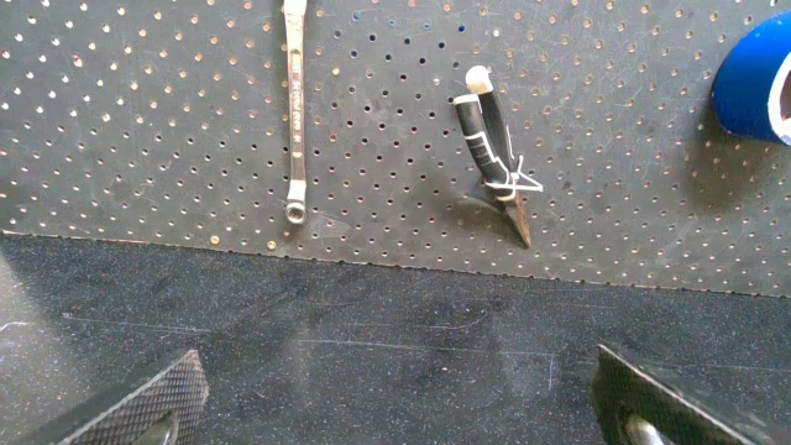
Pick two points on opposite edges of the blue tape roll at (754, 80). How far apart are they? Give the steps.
Real size: about 7.6 cm
Edges: (750, 31), (750, 137)
Apparent size = 137 - 31 = 106 px
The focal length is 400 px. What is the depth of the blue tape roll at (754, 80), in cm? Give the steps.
Depth = focal length * real size / apparent size = 400 * 7.6 / 106 = 28.7 cm
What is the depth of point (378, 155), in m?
0.331
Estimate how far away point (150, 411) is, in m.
0.081
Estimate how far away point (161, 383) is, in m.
0.084
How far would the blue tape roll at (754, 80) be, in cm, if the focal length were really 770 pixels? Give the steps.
Depth = focal length * real size / apparent size = 770 * 7.6 / 106 = 55.2 cm
